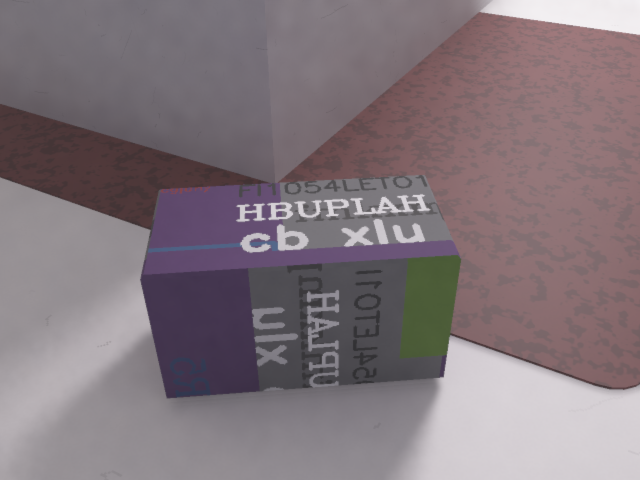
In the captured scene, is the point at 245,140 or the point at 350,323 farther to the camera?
the point at 245,140

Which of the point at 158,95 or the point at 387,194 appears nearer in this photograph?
the point at 387,194

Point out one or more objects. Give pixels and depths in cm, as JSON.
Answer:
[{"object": "box", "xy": [299, 285], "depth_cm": 16.3}]

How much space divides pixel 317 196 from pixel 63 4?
175 mm

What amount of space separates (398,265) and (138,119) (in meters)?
0.183

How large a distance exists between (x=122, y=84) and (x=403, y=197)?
167 mm

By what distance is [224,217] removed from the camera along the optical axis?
0.584ft

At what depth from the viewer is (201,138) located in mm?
286

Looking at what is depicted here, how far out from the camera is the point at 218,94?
0.878 ft

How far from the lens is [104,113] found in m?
0.310

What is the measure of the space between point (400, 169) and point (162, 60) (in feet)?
0.367

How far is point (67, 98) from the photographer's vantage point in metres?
0.318

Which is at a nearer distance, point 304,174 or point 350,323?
point 350,323

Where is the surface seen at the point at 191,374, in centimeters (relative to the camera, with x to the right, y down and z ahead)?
(-3.5, 3.7, 17.9)

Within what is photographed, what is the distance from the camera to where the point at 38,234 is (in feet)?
0.827

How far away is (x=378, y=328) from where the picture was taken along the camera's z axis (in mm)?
175

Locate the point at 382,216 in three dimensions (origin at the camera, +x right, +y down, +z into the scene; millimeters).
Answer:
(17, -6, 177)

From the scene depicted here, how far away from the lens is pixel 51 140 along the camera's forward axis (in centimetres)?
31.4
